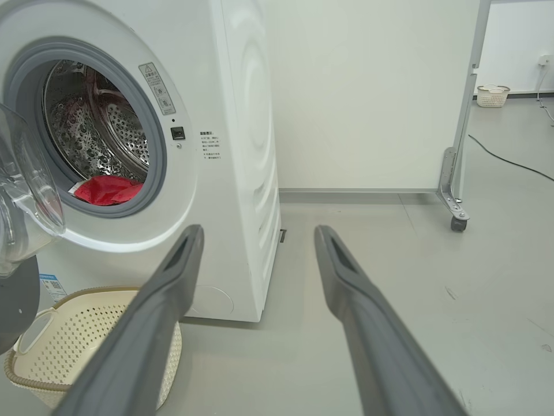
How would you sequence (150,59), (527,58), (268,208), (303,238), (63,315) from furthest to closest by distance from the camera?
(527,58) > (303,238) > (268,208) > (63,315) > (150,59)

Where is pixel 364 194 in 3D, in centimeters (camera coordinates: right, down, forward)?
(36.3, -5.5, 125.4)

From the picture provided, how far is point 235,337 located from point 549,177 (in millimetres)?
1512

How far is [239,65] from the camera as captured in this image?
49.2cm

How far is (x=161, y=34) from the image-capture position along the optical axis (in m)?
0.390

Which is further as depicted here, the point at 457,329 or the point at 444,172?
the point at 444,172

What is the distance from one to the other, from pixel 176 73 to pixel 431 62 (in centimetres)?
81.3

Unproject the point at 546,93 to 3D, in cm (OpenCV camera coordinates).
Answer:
(232.1, -98.8, 266.1)

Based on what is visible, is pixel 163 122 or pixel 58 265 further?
pixel 58 265

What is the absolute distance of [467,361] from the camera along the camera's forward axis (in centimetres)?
57.6

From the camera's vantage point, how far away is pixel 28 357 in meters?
0.455

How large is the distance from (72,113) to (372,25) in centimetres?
84.5

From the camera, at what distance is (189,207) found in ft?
1.687

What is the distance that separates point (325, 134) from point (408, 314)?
640 millimetres

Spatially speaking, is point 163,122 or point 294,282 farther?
point 294,282

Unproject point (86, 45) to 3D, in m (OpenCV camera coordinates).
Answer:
(-0.292, -0.250, 0.421)

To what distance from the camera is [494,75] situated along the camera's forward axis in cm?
264.9

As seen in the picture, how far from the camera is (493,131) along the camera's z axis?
197.7cm

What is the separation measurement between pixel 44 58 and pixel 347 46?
0.789m

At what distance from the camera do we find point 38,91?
1.665 ft

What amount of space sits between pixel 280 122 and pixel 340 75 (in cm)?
23.8

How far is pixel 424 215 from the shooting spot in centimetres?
110.7

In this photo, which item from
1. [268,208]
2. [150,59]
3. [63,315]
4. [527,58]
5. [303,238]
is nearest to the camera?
[150,59]
